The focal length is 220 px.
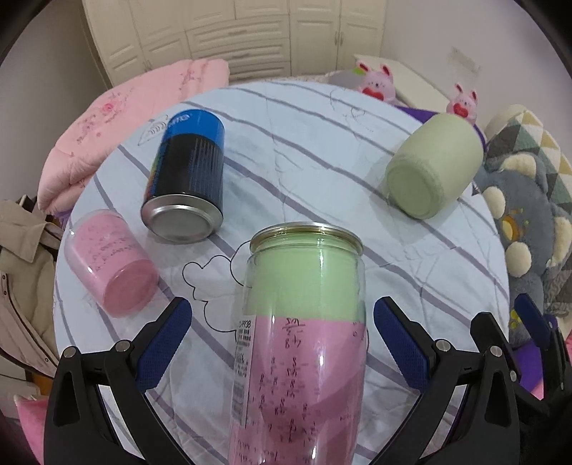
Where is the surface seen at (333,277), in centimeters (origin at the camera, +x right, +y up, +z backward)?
(2.3, -1.8, -9.4)

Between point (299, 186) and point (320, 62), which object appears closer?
point (299, 186)

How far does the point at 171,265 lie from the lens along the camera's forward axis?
0.165 meters

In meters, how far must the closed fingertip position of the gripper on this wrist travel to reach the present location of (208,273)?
0.063

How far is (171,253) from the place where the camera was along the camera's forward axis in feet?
0.557

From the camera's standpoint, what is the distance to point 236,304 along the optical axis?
0.149 m

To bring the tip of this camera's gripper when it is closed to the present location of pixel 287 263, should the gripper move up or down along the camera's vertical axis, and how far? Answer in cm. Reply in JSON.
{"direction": "up", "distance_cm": 2.3}

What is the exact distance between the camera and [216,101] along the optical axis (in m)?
0.283

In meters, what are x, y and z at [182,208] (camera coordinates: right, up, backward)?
(-0.065, 0.018, -0.134)

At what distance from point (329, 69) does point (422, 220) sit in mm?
1923

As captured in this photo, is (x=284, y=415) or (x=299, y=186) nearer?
(x=284, y=415)

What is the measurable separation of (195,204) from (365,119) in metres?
0.239

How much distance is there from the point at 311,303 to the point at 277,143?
0.188m

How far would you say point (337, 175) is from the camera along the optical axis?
200 mm

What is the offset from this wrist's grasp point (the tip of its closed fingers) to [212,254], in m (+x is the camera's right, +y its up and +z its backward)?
(-0.054, 0.020, -0.037)

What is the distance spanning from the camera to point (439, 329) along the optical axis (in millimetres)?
126

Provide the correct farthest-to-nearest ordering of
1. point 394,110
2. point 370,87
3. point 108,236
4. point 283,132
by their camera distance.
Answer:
point 370,87, point 394,110, point 283,132, point 108,236

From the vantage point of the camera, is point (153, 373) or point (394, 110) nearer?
point (153, 373)

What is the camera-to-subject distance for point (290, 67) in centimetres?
142.5

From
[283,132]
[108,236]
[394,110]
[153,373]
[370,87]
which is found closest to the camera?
[153,373]

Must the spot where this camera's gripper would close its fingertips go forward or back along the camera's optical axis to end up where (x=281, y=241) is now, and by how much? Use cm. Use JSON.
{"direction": "back", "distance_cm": 2.7}

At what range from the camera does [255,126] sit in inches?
9.55

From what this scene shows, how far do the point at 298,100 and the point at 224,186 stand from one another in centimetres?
17.9

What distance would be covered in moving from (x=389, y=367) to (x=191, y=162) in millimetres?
201

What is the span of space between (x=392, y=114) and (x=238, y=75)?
169.0cm

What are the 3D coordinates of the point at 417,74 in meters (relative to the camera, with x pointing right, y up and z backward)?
(0.892, 1.056, -0.948)

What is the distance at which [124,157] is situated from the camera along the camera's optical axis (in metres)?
0.240
